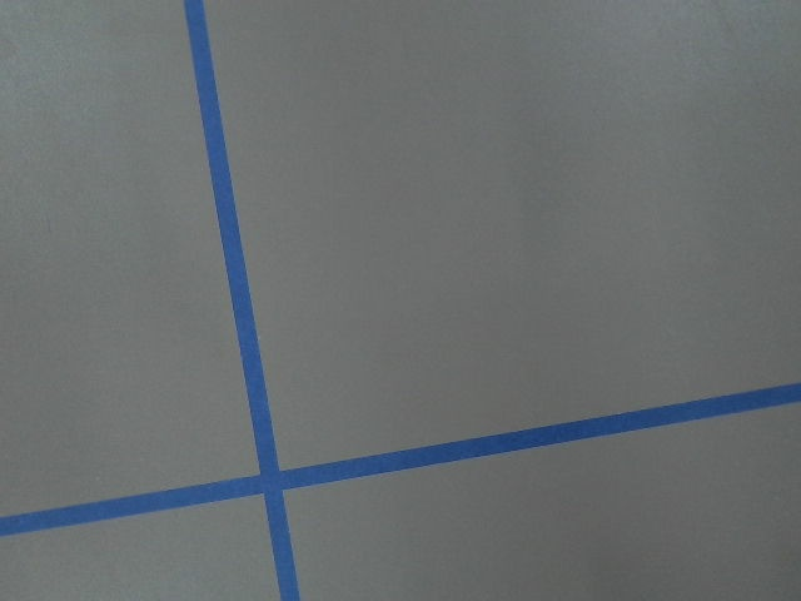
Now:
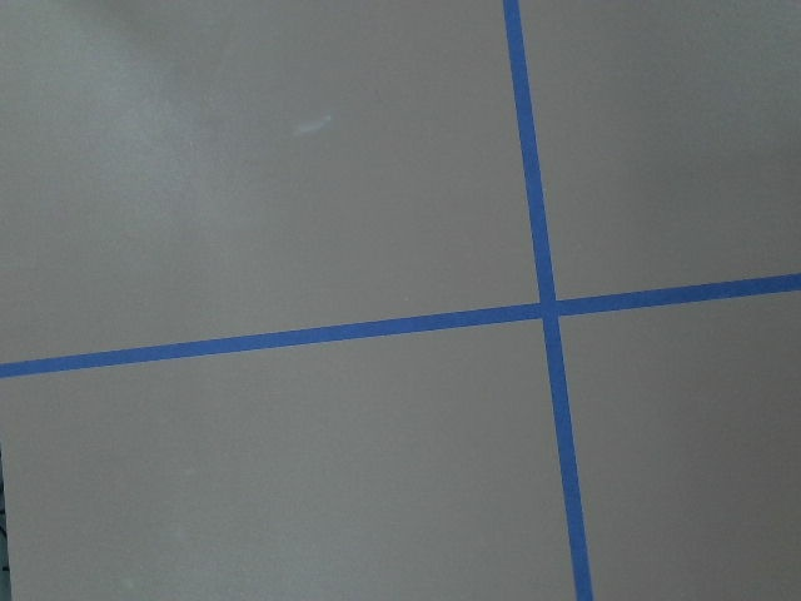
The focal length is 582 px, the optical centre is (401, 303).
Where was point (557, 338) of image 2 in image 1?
[282, 516]
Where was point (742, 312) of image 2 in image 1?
[486, 473]
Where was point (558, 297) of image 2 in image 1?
[282, 467]
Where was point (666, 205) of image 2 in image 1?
[399, 353]
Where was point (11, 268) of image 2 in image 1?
out of view
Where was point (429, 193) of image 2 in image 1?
[119, 345]
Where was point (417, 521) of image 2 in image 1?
out of view
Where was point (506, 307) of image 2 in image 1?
[220, 482]
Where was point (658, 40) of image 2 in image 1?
[384, 156]
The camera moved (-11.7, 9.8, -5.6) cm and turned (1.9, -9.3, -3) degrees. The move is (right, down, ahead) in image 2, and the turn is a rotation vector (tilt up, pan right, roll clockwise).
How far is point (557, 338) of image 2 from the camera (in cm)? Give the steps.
Match in image 1: (282, 516)
Lens distortion: small
Without the rotation = (282, 516) rotated by (-1.9, 9.3, 3) degrees = (366, 529)
Disparity in x = 366 - 557 = -191 px
Pixels from centre = 366 - 401 = -35 px
Depth = (focal length · move right - pixels from centre · move ahead) / disparity = (582 · (-11.7) - (-35) · (-5.6)) / (-191) = (-6809.4 - 196) / (-191) = -7005.4 / (-191) = 36.7 cm
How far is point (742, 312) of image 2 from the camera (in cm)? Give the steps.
Match in image 1: (486, 473)
Lens distortion: small
Without the rotation = (486, 473) rotated by (-1.9, 9.3, 3) degrees = (577, 508)
Disparity in y = 508 - 312 = 196 px
Pixels from centre = 508 - 303 = 205 px
Depth = (focal length · move down - pixels from centre · move ahead) / disparity = (582 · 9.8 - 205 · (-5.6)) / 196 = (5703.6 - (-1148)) / 196 = 6851.6 / 196 = 35.0 cm
